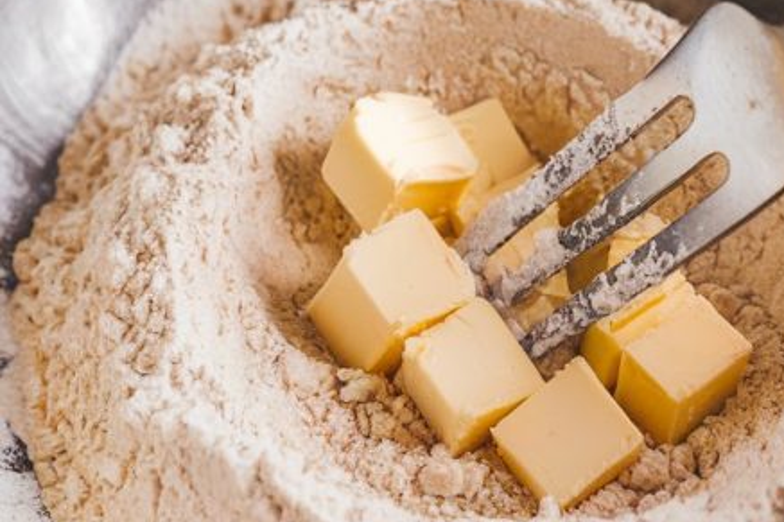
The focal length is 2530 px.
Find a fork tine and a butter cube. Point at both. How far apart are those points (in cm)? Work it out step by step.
Fork tine: pixel (571, 164), depth ≈ 38.5 cm
Butter cube: pixel (390, 291), depth ≈ 37.7 cm
Offset in the image plane ≈ 3.3 cm
Depth offset = 38.5 - 37.7 = 0.8 cm
Distance = √(offset in the image plane² + depth offset²) = √(3.3² + 0.8²) = 3.4 cm
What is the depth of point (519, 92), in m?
0.422
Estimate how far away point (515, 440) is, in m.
0.371
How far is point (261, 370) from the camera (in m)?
0.375
